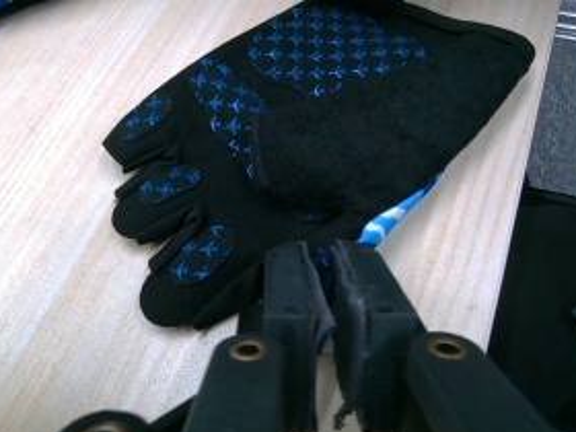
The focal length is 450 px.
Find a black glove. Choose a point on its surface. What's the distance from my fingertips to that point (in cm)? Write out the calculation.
Where the fingertips would meet: at (322, 276), depth ~ 11.4 cm
Black glove: at (400, 77), depth ~ 13.0 cm
Ahead = object depth - fingertip depth = 13.0 - 11.4 = 1.6 cm
Right of the fingertips ~ 2.4 cm
Down from the fingertips ~ -5.7 cm
Straight-line distance = sqrt(ahead**2 + right**2 + down**2) = sqrt(1.6**2 + 2.4**2 + (-5.7)**2) = 6.4 cm
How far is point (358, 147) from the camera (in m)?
0.119
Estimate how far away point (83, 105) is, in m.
0.150
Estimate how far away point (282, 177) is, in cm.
11.6
